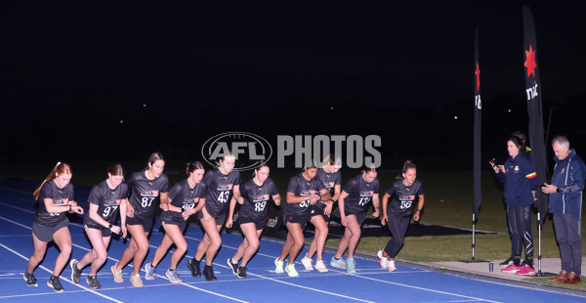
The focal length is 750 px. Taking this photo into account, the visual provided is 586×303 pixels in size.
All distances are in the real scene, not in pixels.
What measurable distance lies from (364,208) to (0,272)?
5.62 m

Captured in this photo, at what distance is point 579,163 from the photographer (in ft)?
33.2

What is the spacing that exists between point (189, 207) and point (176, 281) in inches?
40.4

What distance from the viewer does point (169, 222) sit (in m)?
10.2

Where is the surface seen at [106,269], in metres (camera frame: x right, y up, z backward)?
(-2.88, -1.82, -11.52)

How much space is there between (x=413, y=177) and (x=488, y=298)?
248 cm

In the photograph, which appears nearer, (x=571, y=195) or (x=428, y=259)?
(x=571, y=195)

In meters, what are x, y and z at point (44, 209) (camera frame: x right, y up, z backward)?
(-3.11, -0.73, -9.33)

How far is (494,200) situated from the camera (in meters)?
28.6

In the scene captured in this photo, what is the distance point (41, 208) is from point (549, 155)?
75.9 meters

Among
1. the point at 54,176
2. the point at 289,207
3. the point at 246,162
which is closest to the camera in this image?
the point at 54,176

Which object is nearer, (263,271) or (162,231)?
(263,271)

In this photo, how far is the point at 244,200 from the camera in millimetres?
10844

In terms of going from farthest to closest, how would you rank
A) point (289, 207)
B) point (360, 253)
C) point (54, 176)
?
point (360, 253)
point (289, 207)
point (54, 176)

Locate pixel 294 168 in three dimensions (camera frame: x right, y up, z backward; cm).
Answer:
(13, -157, -6844)

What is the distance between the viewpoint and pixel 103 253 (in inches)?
370

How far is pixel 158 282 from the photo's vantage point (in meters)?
10.3

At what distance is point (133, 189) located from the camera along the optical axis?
986 cm

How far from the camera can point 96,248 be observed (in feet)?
31.0

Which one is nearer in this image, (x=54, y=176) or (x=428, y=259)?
(x=54, y=176)

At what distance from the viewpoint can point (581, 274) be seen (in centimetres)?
1108

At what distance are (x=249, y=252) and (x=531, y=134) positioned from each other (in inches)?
171

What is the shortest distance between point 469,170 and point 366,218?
50.1 metres
